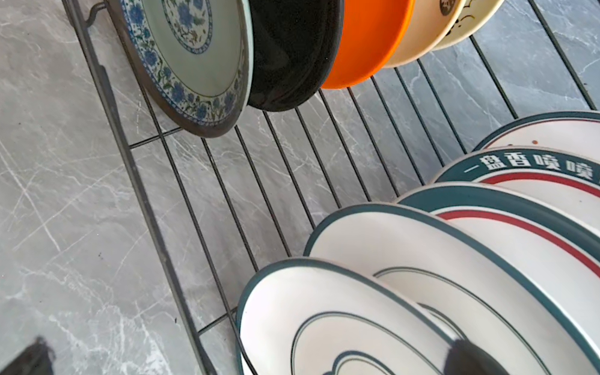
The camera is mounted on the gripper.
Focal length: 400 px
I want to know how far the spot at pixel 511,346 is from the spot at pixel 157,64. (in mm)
About 240 mm.
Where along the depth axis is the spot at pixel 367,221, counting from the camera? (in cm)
It's about 21 cm away.
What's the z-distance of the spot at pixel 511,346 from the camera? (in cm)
It's 18 cm away.
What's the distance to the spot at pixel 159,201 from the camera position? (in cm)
The depth is 27 cm.
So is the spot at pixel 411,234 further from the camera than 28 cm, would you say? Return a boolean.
false
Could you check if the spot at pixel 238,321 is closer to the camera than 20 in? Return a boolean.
true
